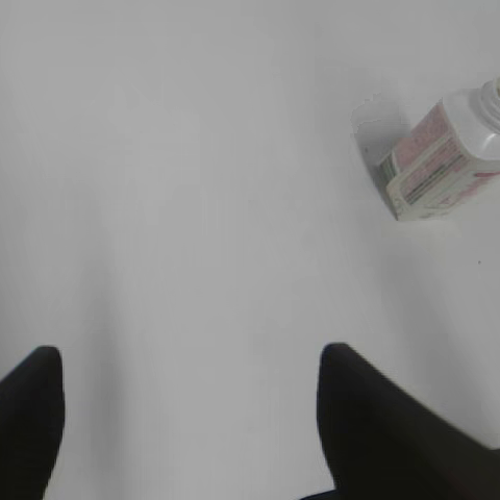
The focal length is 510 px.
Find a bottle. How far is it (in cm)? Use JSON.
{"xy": [459, 150], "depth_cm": 31.3}
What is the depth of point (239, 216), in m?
0.36
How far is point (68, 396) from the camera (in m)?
0.29
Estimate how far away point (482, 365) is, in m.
0.34
